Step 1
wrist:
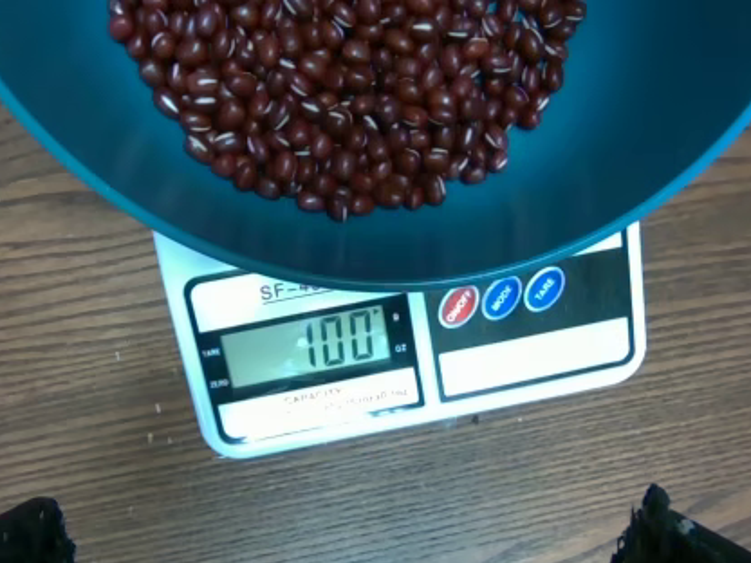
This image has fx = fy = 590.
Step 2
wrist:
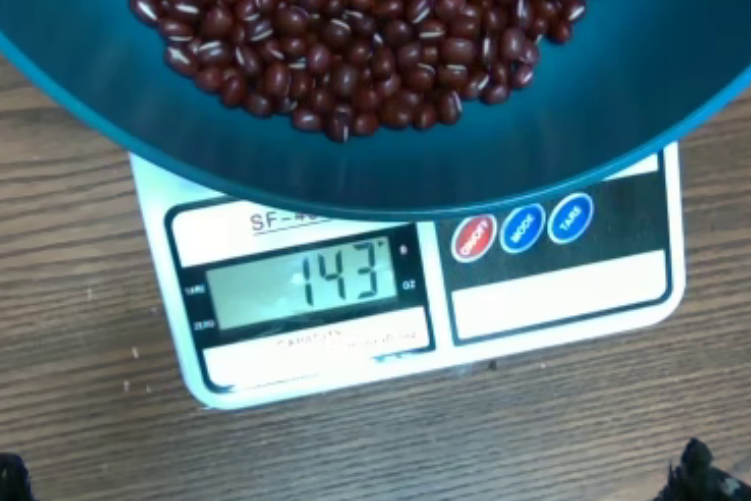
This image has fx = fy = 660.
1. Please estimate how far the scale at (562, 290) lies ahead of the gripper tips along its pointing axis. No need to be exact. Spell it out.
Four inches.
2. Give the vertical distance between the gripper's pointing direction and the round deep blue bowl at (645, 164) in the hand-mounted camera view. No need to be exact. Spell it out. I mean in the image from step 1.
Two inches up.
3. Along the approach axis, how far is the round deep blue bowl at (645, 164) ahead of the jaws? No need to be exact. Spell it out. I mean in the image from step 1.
Two inches.
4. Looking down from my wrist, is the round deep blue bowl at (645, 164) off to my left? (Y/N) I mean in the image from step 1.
N.
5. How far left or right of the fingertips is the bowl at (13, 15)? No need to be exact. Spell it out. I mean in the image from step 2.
Two inches left.
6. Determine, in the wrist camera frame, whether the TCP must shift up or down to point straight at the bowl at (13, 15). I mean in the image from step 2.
Up.
